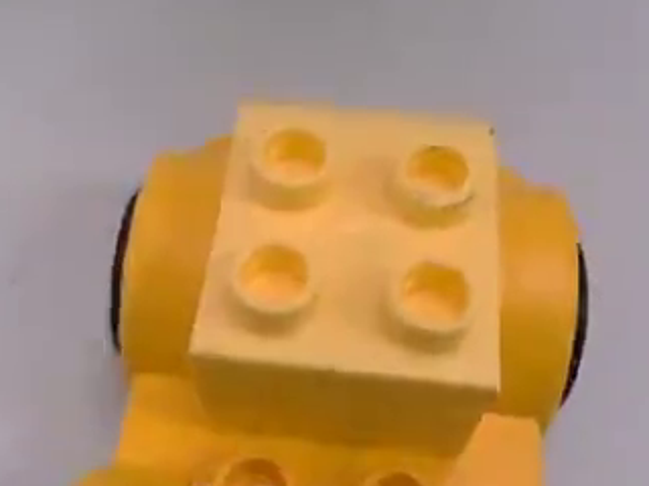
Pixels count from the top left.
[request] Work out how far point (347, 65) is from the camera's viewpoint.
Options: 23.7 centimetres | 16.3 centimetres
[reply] 16.3 centimetres
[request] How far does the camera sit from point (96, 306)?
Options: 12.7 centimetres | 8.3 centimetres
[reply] 12.7 centimetres
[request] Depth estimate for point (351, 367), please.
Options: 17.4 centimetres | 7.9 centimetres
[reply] 7.9 centimetres
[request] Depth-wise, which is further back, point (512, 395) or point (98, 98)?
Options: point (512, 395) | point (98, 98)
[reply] point (98, 98)
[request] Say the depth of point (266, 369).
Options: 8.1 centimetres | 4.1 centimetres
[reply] 8.1 centimetres
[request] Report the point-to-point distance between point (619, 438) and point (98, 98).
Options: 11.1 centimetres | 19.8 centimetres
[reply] 11.1 centimetres
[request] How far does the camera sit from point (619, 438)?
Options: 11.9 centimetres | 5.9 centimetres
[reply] 11.9 centimetres
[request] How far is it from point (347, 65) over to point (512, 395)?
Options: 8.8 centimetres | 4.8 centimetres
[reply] 8.8 centimetres
